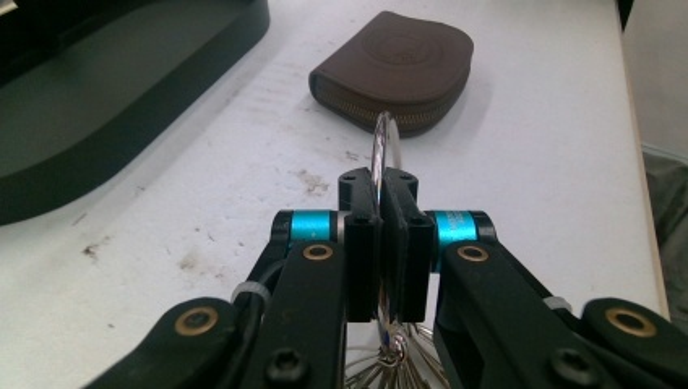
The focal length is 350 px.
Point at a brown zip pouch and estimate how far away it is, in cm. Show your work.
Pixel: (398, 70)
Edge pixels: (347, 42), (453, 103)
Span in pixels = sqrt((453 - 347)^2 + (103 - 42)^2) = 122 px
Physical span ≈ 8.4 cm
Depth = focal length * physical span / span in pixels = 350 * 8.4 / 122 = 24.1 cm
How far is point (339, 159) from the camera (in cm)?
21.2
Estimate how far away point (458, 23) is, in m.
0.313
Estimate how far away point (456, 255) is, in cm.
7.3
